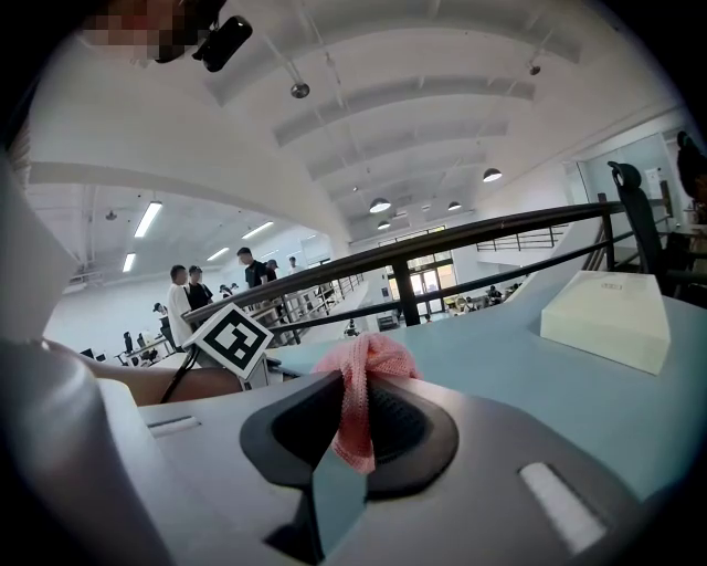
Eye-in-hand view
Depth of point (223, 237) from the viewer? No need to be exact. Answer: Approx. 5.13 meters
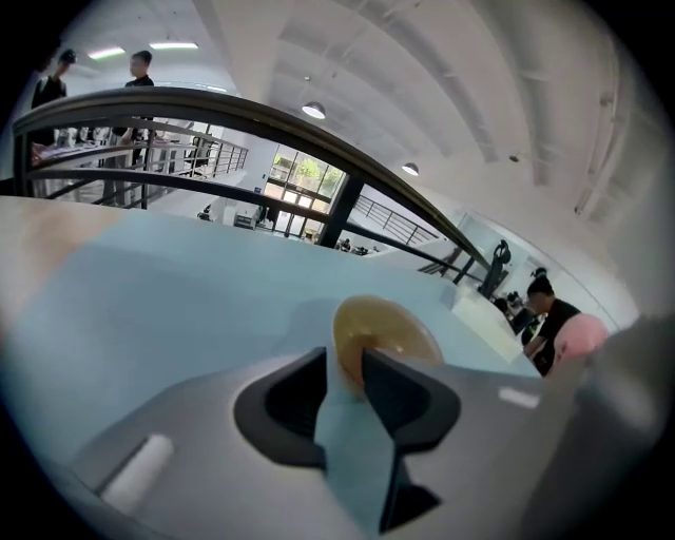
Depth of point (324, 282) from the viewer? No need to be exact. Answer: Approx. 0.28 meters
